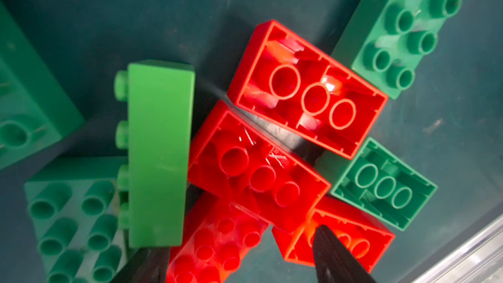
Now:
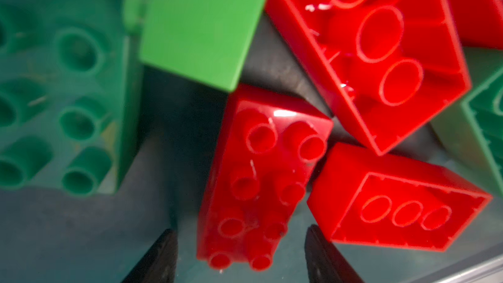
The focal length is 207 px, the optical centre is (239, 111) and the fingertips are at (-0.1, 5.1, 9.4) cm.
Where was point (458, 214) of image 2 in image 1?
[375, 245]
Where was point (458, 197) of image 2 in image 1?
[373, 234]
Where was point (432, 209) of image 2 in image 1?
[357, 242]
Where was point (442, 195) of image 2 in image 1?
[362, 231]
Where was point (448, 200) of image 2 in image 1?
[366, 235]
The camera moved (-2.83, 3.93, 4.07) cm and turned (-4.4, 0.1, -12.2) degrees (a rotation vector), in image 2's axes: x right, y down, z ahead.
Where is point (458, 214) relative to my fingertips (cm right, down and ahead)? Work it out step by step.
In image 1: (375, 245)
Lens distortion: small
Without the rotation = (375, 245) rotated by (4.4, -0.1, 12.2) degrees = (340, 247)
Shift in x = 340 - 458 = -118 px
Pixels from centre = 340 - 239 = 101 px
Depth = (focal length * move right - pixels from centre * move ahead) / shift = (207 * (-2.83) - 101 * 4.07) / (-118) = (-585.81 - 411.07) / (-118) = -996.88 / (-118) = 8.4 cm
Right of the camera: about 8.9 cm
Down from the camera: about 3.9 cm
From the fingertips = (right, down, depth) - fingertips = (8.9, 3.9, 8.4) - (-0.1, 5.1, 9.4) = (9.0, -1.2, -1.0) cm
Would the fingertips close on that exact spot? no
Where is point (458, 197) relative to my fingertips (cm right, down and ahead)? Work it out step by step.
In image 1: (373, 234)
Lens distortion: small
Without the rotation = (373, 234) rotated by (4.4, -0.1, 12.2) degrees = (340, 237)
Shift in x = 340 - 458 = -118 px
Pixels from centre = 340 - 239 = 101 px
Depth = (focal length * move right - pixels from centre * move ahead) / shift = (207 * (-2.83) - 101 * 4.07) / (-118) = (-585.81 - 411.07) / (-118) = -996.88 / (-118) = 8.4 cm
Right of the camera: about 8.9 cm
Down from the camera: about 3.3 cm
From the fingertips = (right, down, depth) - fingertips = (8.9, 3.3, 8.4) - (-0.1, 5.1, 9.4) = (9.0, -1.8, -1.0) cm
Would the fingertips close on that exact spot? no
